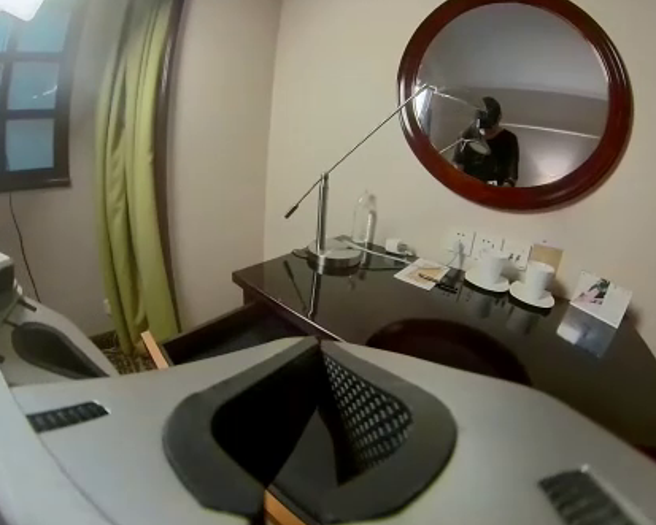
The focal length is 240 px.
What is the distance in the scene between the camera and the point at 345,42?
0.805m

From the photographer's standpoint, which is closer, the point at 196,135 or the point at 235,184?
the point at 196,135

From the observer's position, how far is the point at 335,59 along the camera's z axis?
2.814 feet

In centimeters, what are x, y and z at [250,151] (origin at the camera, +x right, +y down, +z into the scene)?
(-42.2, -59.4, 115.9)

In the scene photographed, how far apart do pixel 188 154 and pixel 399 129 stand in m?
0.932

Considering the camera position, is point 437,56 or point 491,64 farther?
point 437,56

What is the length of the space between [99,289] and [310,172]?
1.264 m

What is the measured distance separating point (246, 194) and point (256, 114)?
1.469 feet

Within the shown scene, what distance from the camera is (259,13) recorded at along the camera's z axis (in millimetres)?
850

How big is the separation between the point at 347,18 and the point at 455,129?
2.459 ft

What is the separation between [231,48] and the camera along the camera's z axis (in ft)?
2.768

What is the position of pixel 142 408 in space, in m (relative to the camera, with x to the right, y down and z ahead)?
(-0.046, 0.040, 0.049)

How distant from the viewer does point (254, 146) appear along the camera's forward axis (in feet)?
3.843

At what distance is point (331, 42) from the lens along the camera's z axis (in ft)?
2.755

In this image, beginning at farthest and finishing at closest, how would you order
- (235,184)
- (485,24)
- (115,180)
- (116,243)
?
(235,184)
(116,243)
(115,180)
(485,24)

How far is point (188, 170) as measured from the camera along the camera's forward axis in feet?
3.102

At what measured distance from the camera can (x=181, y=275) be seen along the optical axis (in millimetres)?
1090

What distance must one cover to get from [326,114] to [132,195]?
0.958 meters

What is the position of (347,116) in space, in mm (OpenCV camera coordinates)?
(90, -631, 918)

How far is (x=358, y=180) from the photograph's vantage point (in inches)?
38.37

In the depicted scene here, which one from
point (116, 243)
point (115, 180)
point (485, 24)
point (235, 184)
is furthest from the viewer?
point (235, 184)

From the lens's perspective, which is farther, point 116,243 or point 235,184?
point 235,184

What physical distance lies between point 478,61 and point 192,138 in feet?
3.965
